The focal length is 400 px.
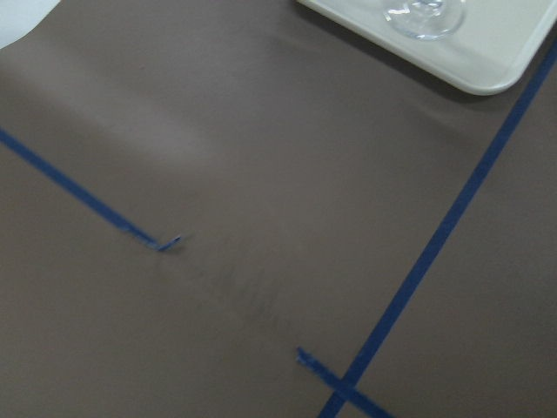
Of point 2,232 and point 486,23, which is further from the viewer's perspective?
point 486,23

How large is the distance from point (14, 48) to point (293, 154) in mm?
280

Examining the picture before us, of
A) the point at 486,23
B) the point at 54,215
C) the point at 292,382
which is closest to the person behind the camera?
the point at 292,382

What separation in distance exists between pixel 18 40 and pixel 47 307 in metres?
0.25

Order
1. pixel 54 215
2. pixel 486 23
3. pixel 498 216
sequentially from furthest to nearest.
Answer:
pixel 486 23 > pixel 54 215 > pixel 498 216

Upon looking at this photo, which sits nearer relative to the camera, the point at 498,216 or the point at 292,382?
the point at 292,382

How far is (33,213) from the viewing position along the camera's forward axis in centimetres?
32.7

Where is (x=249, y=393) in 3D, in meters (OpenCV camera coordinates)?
(-0.021, 0.127, 0.282)

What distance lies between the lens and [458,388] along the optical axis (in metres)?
0.28

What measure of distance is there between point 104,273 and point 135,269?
0.03 metres

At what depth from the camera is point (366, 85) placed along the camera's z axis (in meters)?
0.34

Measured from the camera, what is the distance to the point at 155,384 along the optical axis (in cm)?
28.7

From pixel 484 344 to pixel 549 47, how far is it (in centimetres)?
25.4

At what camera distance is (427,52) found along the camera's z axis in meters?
0.34

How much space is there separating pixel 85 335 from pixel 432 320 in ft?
0.83

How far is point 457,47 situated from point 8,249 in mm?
405

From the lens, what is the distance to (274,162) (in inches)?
12.85

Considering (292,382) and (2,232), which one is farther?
(2,232)

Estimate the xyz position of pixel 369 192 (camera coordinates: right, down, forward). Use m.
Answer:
(0.070, -0.014, 0.315)

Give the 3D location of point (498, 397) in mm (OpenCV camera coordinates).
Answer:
(148, 126, 272)

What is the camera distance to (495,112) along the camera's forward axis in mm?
327

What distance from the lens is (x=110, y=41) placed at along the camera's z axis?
36.7cm

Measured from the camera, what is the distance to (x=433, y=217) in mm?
307
